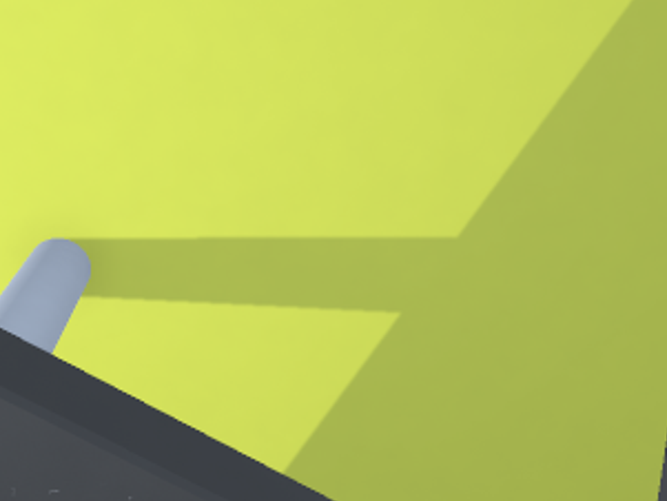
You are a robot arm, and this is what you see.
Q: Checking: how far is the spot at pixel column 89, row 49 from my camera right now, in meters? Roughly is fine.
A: 1.05
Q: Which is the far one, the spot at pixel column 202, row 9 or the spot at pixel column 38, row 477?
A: spot at pixel column 202, row 9
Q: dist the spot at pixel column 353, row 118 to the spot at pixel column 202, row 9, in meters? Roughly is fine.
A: 0.25
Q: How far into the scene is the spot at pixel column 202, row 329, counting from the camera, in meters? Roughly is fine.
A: 1.21
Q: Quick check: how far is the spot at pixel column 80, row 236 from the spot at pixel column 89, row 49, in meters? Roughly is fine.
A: 0.26
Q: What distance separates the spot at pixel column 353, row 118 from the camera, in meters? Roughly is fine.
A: 1.12
